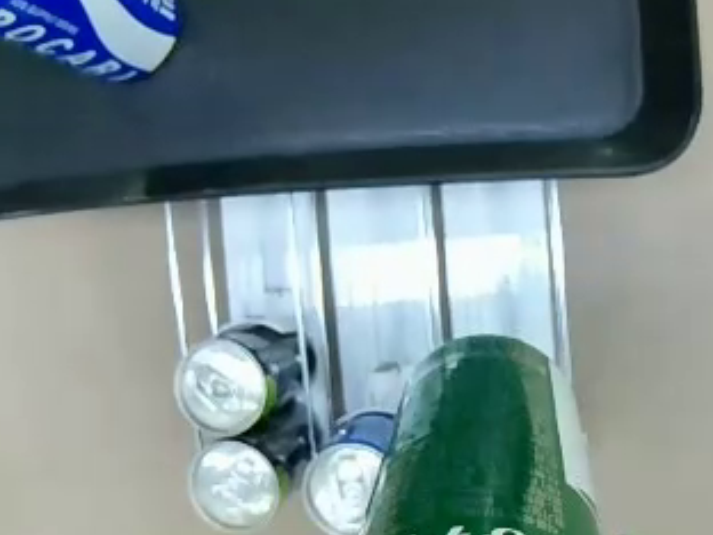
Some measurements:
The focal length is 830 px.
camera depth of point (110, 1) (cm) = 30.4
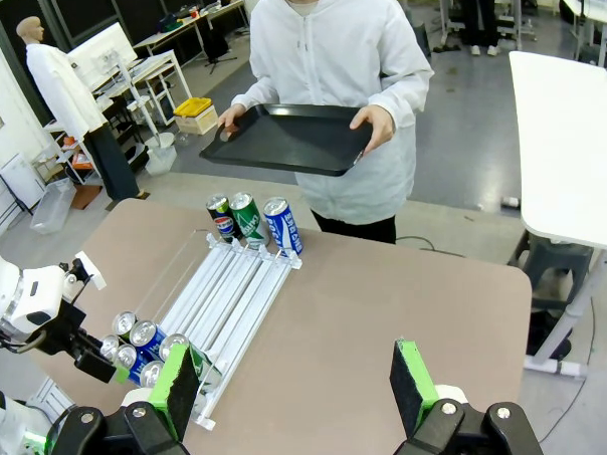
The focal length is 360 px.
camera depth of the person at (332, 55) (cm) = 68.7
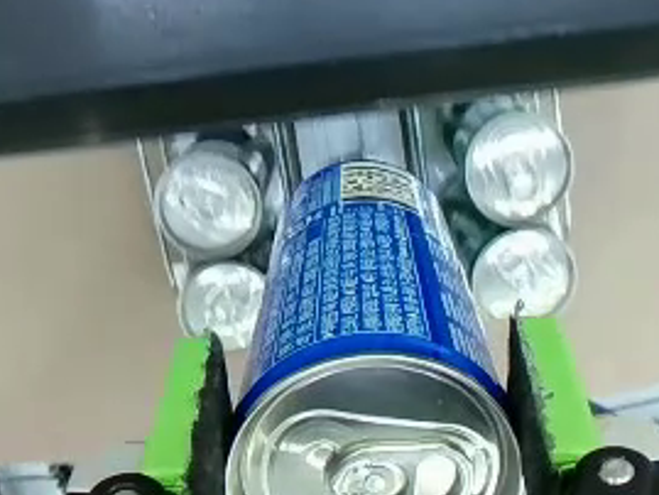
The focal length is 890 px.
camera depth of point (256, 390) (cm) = 15.3
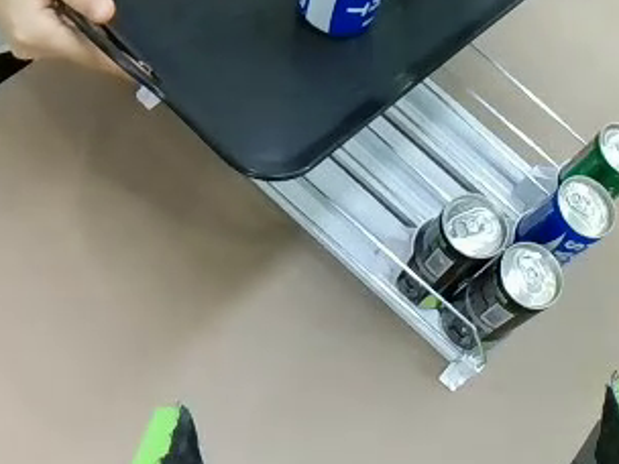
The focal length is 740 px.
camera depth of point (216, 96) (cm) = 44.7
